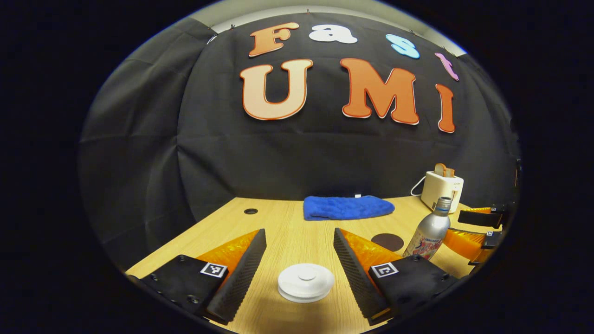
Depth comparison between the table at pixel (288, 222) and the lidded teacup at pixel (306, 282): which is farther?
The table
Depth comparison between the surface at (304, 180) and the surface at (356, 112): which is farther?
The surface at (304, 180)
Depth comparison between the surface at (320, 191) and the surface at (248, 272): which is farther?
The surface at (320, 191)
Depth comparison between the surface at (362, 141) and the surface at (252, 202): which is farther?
The surface at (252, 202)
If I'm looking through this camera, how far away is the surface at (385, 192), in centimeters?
Roughly 59.1 cm
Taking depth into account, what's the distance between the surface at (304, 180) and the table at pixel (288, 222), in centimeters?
Roughly 22.9 cm
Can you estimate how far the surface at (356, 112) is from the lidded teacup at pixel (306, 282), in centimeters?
Roughly 59.2 cm
